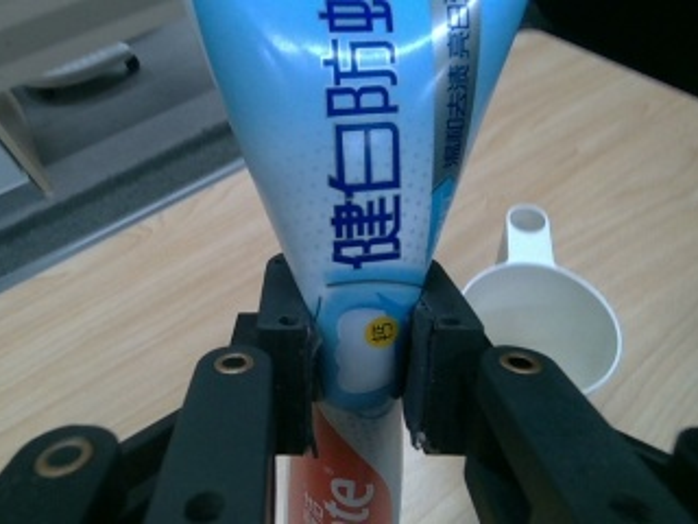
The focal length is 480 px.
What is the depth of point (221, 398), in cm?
6.4
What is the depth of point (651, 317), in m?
0.32
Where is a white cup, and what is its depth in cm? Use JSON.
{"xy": [544, 311], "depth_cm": 27.3}
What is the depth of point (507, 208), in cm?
39.8
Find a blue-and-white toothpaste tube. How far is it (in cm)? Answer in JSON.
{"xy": [356, 79], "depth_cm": 7.1}
